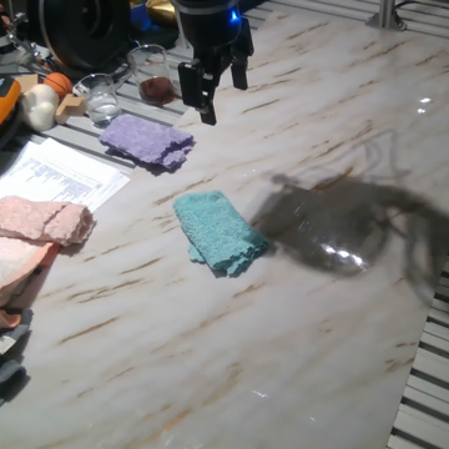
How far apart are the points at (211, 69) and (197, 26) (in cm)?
6.3
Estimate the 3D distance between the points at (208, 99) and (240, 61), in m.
0.080
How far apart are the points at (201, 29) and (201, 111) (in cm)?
11.8
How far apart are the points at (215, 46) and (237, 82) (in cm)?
13.2
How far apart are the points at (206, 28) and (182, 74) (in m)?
0.066
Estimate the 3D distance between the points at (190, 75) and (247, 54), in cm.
13.7
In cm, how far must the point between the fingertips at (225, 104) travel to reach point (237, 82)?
4.3
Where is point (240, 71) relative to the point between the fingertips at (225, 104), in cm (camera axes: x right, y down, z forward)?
2.2, -4.8, 0.0
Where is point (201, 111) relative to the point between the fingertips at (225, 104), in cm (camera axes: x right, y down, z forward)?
-2.6, 2.1, -5.1
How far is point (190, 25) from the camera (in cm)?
71.3
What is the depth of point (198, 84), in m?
0.738
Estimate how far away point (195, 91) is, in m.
0.743
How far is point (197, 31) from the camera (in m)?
0.715
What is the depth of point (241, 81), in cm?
85.4
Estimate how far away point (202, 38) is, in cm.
71.9
